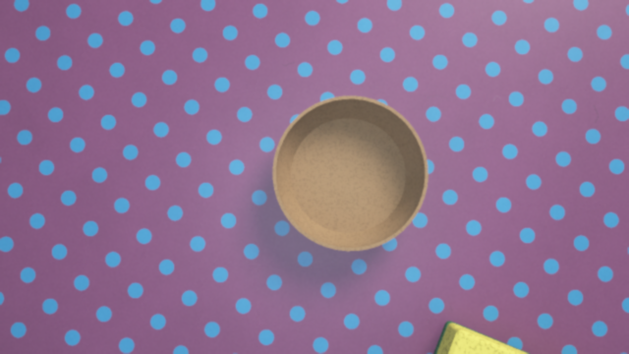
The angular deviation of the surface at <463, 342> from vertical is 89 degrees.
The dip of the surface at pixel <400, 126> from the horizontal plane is 72 degrees.
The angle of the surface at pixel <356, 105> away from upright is 18 degrees.
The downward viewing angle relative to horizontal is 86 degrees.
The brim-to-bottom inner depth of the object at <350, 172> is 0.02 m.
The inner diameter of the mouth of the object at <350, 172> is 0.09 m.
